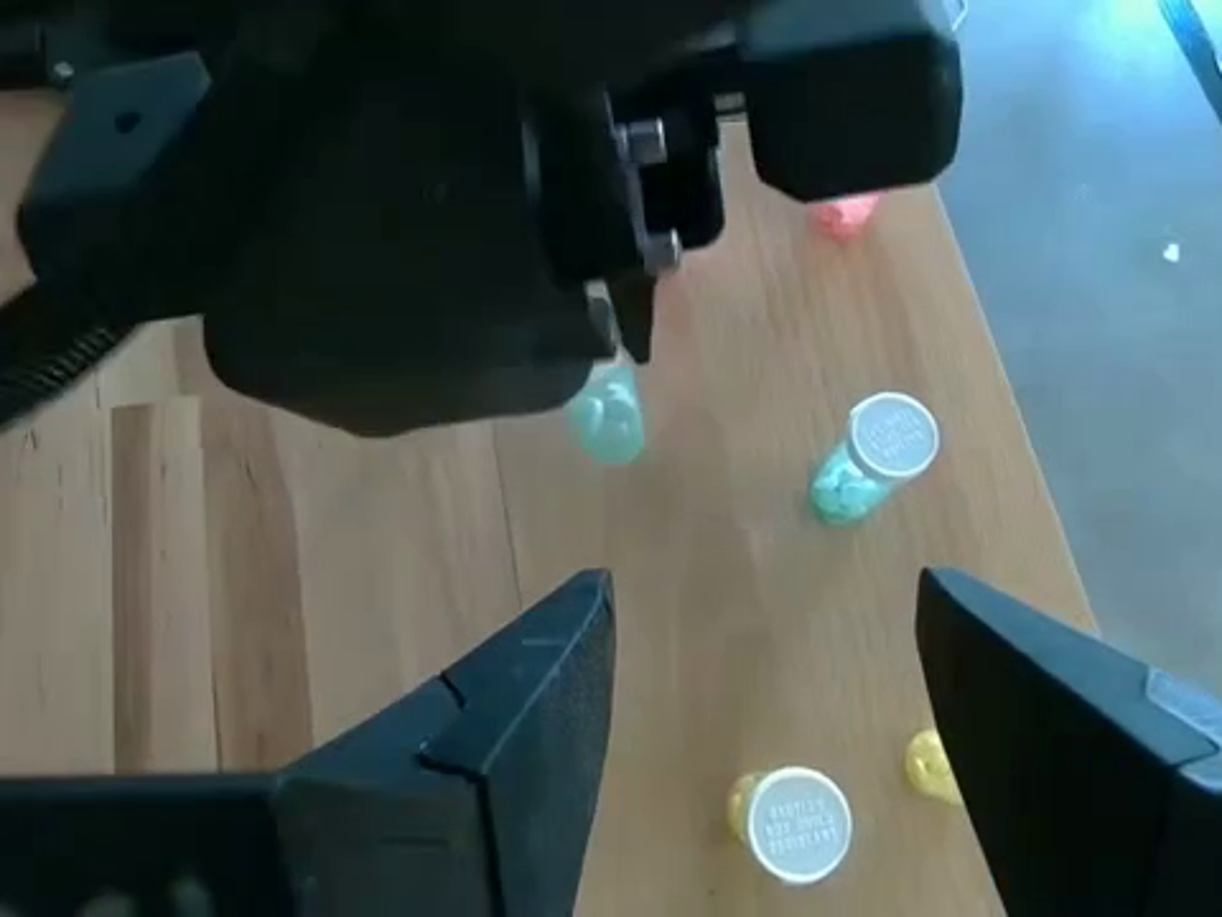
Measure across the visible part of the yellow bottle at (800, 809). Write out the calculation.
Physical size: about 2.7 cm
Opposite edges: (753, 858), (830, 780)
Size in pixels = sqrt((830 - 753)^2 + (858 - 780)^2) = 110 px
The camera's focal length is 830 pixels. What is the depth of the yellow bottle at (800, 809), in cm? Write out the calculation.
Depth = focal length * physical size / size in pixels = 830 * 2.7 / 110 = 20.4 cm
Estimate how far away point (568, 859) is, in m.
0.08
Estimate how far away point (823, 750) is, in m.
0.27
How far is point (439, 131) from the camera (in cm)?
10.3
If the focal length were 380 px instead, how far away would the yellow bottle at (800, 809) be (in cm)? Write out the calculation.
Depth = focal length * physical size / size in pixels = 380 * 2.7 / 110 = 9.3 cm
